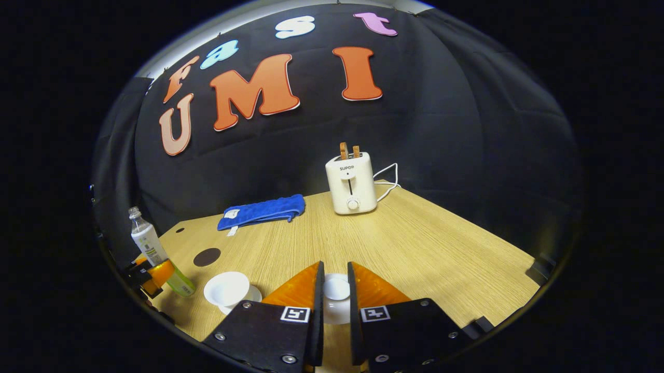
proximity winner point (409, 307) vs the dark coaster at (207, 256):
point (409, 307)
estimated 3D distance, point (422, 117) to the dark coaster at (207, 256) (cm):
92.0
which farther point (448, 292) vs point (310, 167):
point (310, 167)
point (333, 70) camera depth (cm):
48.5
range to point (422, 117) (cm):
54.3
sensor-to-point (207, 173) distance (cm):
59.2
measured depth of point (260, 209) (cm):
57.2
